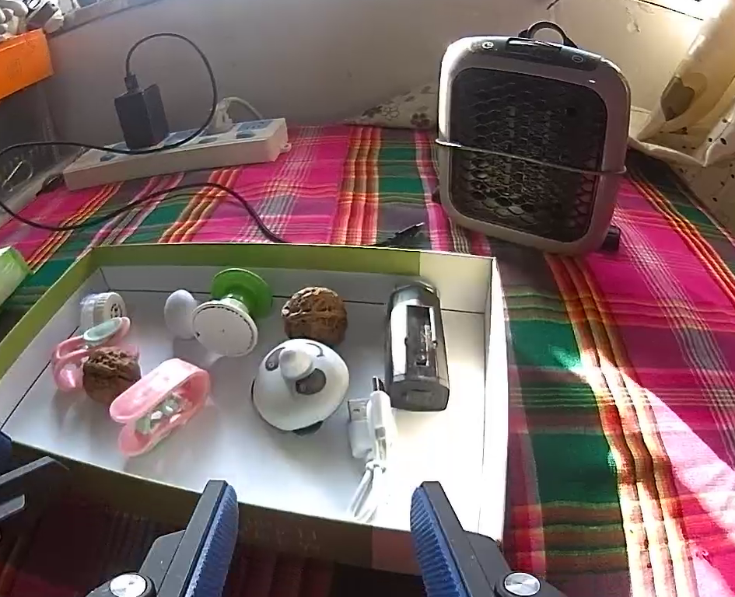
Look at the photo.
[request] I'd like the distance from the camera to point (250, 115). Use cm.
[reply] 53.3 centimetres
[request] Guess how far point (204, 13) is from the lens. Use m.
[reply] 0.510 metres
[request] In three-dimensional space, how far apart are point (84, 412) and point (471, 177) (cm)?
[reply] 25.7 centimetres
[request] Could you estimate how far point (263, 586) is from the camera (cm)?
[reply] 13.9 centimetres
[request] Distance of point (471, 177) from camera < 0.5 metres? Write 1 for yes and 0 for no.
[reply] 1
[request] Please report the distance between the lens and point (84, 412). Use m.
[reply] 0.201 metres
